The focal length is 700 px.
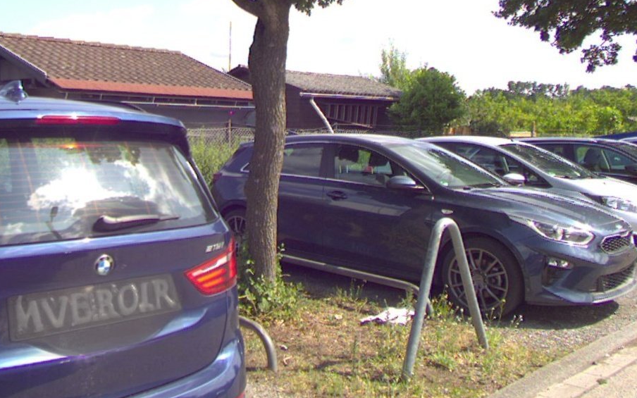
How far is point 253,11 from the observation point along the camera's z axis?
5.35m

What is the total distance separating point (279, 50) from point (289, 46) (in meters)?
0.12

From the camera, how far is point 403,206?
6.48 meters

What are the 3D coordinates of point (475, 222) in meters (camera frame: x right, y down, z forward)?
(1.25, 0.17, 6.14)

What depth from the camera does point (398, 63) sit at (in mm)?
53300

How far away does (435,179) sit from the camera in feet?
21.5

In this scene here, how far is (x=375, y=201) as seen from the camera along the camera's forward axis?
671 centimetres

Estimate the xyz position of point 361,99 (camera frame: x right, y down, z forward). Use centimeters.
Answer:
(109, -252, 1871)

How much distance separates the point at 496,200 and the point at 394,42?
160 ft

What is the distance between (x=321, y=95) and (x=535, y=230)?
11276 mm

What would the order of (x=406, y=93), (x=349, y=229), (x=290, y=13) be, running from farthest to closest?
(x=406, y=93)
(x=349, y=229)
(x=290, y=13)

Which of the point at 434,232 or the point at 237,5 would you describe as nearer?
the point at 237,5

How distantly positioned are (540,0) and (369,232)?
1352 cm

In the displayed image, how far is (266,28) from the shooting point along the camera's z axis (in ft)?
18.1

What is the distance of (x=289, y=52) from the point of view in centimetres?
550

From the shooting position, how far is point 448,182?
6.53 meters

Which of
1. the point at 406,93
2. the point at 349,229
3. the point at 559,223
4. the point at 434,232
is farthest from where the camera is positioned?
the point at 406,93

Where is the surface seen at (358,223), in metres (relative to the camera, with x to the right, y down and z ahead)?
(0.35, 0.22, 6.77)

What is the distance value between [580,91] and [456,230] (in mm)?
36328

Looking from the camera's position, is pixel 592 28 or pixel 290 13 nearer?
pixel 290 13

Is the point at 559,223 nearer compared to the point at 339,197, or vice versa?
the point at 559,223

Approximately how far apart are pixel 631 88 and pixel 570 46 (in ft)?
99.9

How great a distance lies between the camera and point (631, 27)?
747 inches
